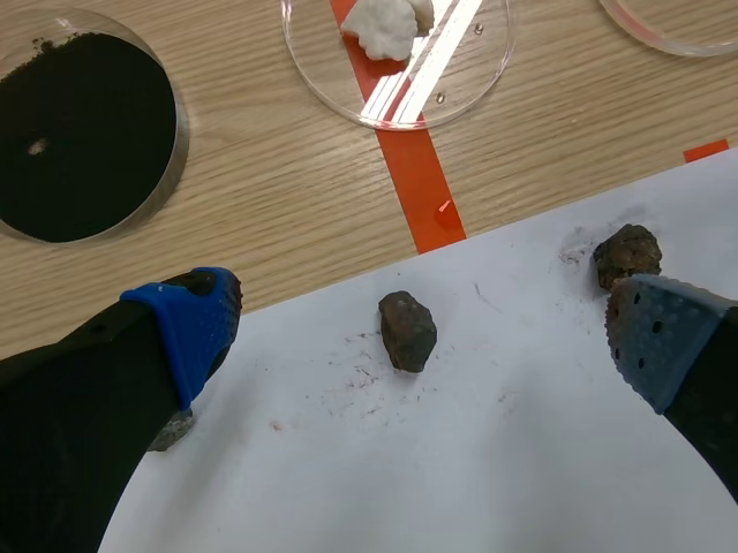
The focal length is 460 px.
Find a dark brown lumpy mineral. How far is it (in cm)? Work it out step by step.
Position in the image: (408, 328)
Edge pixels: (393, 292), (422, 369)
Size in pixels = sqrt((422 - 393)**2 + (369 - 292)**2) = 82 px
Physical size ~ 2.9 cm
Depth = focal length * physical size / size in pixels = 460 * 2.9 / 82 = 16.3 cm
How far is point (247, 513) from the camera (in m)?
0.168
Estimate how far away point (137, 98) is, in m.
0.172
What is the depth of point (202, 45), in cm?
17.8
